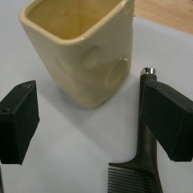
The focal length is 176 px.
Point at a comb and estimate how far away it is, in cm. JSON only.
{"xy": [144, 161], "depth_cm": 16.5}
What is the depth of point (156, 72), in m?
0.225
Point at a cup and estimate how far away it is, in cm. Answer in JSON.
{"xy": [84, 48], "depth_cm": 13.3}
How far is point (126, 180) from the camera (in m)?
0.163
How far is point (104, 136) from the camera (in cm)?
19.6
